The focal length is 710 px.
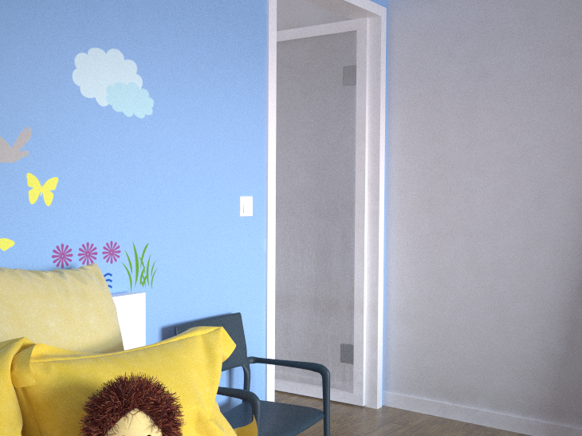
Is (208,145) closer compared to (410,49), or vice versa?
(208,145)

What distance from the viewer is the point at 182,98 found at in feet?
8.34

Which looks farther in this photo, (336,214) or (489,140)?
(336,214)

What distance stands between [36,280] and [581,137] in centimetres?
253

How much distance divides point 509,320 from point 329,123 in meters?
1.38

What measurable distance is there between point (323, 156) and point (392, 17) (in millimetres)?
817

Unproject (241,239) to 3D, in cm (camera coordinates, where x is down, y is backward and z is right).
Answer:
(9, -283, -20)

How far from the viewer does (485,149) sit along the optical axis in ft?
11.6

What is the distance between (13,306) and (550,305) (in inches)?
100

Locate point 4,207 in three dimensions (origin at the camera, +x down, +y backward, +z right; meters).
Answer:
(-0.03, -1.96, -0.81)

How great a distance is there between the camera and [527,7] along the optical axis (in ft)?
11.1

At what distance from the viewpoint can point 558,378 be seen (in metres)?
3.34

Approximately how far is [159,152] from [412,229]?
1.73 metres

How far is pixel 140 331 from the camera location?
2.28 m

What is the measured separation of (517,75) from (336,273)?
1.36 m

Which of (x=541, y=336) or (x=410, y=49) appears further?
(x=410, y=49)

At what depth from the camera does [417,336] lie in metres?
3.74

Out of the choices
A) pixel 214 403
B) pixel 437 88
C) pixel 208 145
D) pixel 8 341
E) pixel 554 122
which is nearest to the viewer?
pixel 8 341

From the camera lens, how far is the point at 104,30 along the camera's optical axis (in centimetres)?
224

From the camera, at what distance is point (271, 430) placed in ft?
7.83

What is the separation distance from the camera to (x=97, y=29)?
2217 millimetres

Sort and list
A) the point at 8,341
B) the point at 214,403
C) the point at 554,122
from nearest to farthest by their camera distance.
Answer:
the point at 8,341, the point at 214,403, the point at 554,122

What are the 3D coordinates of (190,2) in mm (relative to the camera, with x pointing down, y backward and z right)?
(-784, -2565, -365)
